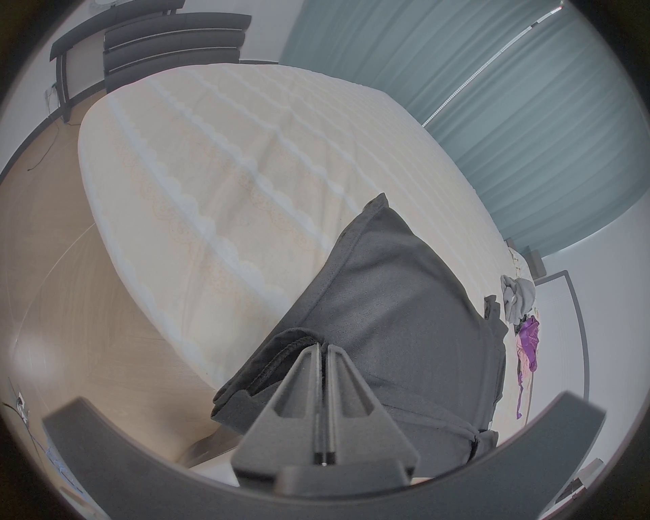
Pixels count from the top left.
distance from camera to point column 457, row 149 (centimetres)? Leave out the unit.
105.4
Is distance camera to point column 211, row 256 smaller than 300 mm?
yes
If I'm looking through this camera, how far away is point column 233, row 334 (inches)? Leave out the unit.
4.5
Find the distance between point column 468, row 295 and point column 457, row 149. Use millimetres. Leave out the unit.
1451
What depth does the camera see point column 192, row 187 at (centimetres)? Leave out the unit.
13.0
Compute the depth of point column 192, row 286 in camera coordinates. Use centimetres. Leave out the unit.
11.0
